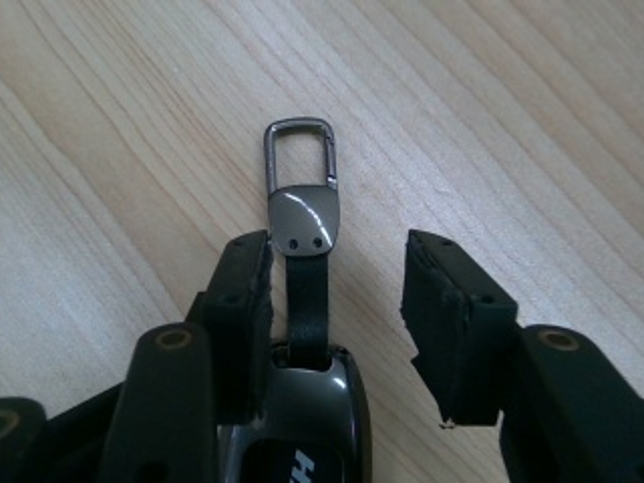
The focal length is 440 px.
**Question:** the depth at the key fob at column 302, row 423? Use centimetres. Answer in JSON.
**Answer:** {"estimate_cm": 11.0}

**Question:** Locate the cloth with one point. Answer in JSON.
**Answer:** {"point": null}

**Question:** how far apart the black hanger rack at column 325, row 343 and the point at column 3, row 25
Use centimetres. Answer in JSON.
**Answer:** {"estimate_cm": null}

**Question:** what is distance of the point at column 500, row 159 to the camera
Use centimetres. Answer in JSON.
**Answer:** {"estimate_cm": 13.8}

